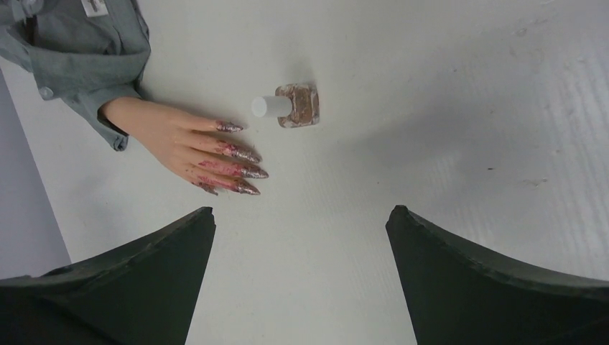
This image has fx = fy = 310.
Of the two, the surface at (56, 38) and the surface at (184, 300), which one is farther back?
surface at (56, 38)
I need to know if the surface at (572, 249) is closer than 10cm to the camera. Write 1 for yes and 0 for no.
0
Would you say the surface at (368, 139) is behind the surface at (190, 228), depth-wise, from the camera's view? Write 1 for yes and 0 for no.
1
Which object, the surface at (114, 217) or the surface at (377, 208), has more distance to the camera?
surface at (114, 217)
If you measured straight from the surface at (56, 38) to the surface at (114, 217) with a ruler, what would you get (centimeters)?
30.9
